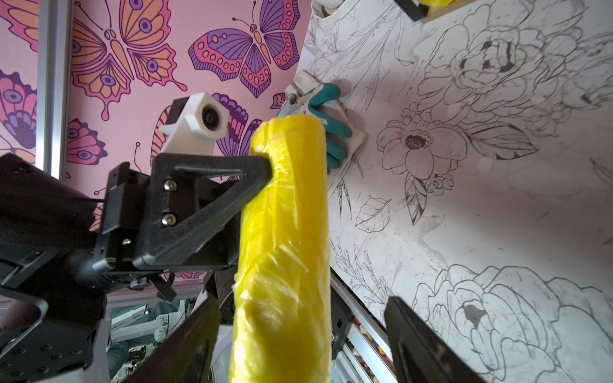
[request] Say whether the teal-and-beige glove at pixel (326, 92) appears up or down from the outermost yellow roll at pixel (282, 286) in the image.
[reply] Up
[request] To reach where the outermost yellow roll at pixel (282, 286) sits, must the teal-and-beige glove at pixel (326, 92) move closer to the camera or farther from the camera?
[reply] Closer
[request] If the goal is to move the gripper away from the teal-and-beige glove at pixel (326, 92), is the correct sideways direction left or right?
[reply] Left
